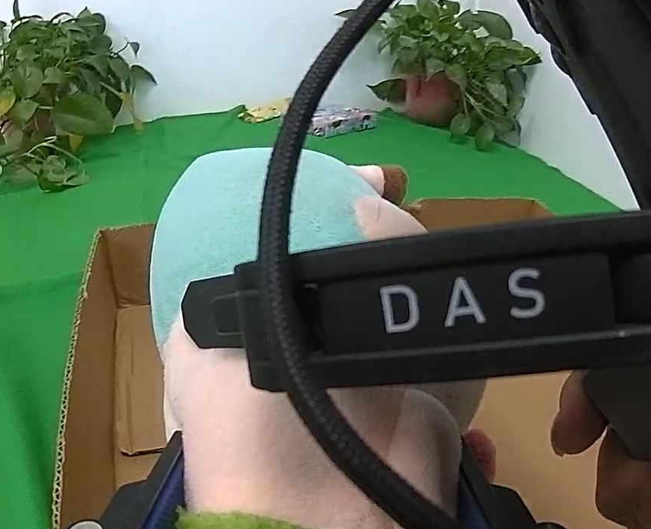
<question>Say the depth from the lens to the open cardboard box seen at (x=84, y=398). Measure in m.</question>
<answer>0.232</answer>
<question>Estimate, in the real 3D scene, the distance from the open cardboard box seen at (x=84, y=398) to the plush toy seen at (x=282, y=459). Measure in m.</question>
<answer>0.193</answer>
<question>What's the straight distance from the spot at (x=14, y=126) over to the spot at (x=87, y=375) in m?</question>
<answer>0.676</answer>
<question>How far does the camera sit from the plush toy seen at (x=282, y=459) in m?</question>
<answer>0.090</answer>
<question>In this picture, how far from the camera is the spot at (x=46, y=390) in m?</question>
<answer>0.305</answer>
